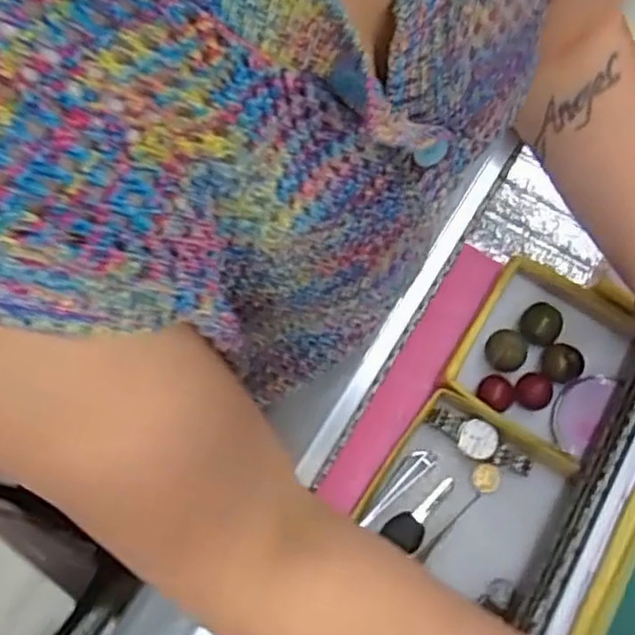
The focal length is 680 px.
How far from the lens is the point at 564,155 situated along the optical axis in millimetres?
418

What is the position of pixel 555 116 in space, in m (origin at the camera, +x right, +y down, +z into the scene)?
(0.150, -0.126, 0.418)

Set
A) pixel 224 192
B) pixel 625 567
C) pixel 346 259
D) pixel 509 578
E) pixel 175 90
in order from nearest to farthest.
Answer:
pixel 175 90, pixel 224 192, pixel 346 259, pixel 625 567, pixel 509 578

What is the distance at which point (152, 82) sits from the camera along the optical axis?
0.18 meters

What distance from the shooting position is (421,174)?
31.1cm

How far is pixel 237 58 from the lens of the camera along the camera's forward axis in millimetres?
201

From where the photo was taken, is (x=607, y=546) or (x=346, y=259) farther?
(x=607, y=546)

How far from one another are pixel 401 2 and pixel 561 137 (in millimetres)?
196

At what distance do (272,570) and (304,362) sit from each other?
11.8 centimetres

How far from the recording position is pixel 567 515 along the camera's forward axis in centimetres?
42.8

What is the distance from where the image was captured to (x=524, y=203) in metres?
0.56

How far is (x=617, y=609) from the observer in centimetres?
36.7

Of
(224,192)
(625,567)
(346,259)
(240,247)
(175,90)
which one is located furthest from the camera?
(625,567)

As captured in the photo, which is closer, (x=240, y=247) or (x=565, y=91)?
(x=240, y=247)

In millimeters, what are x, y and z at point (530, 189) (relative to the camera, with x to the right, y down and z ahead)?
(180, -109, 565)

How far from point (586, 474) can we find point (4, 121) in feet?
1.29

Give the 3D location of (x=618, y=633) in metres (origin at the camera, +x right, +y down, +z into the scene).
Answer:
(0.159, 0.166, 0.361)

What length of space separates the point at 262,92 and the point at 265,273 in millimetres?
72

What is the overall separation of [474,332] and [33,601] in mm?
424

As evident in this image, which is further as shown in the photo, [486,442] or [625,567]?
[486,442]

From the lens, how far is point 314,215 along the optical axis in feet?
0.80

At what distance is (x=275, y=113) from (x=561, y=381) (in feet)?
1.11

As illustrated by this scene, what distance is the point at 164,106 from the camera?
186 mm
